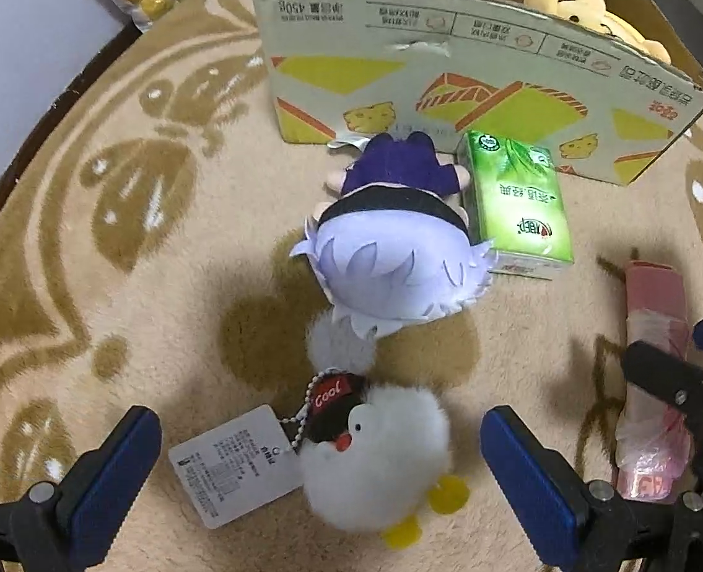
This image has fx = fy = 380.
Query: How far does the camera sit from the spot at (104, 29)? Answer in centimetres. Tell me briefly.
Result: The camera sees the spot at (104, 29) at a depth of 79.2 cm.
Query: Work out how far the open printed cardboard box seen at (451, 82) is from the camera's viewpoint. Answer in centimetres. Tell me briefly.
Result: The open printed cardboard box seen at (451, 82) appears at a camera distance of 15.9 cm.
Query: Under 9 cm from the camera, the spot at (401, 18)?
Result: no
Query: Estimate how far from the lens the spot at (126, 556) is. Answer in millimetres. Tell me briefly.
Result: Seen from the camera, the spot at (126, 556) lies at a depth of 129 mm.
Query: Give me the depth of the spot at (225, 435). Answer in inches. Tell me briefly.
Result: The spot at (225, 435) appears at a camera distance of 5.9 in.
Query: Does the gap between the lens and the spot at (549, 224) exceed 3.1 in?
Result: yes
